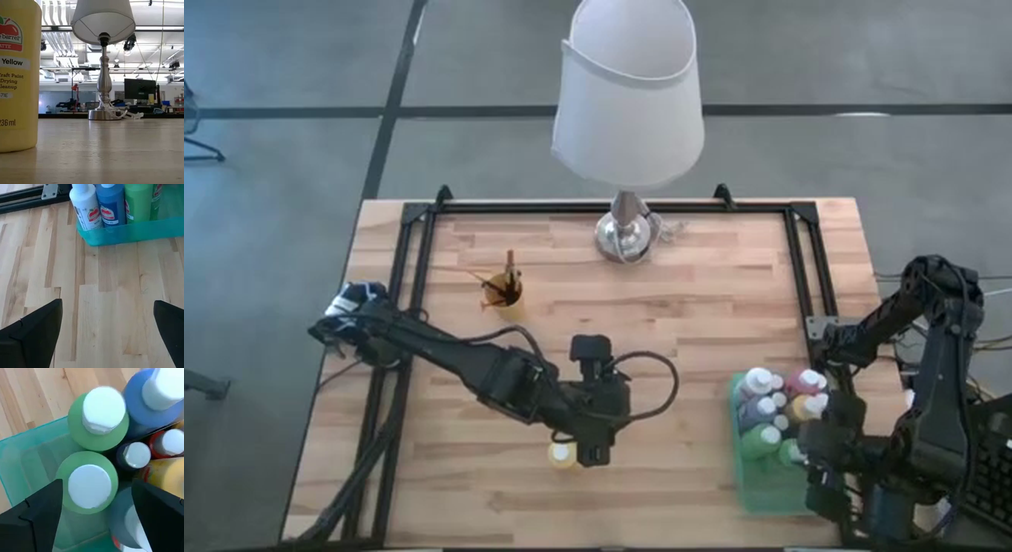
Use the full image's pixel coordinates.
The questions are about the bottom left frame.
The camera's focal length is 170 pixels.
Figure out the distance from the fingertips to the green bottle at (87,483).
The fingertips are 10 millimeters from the green bottle at (87,483).

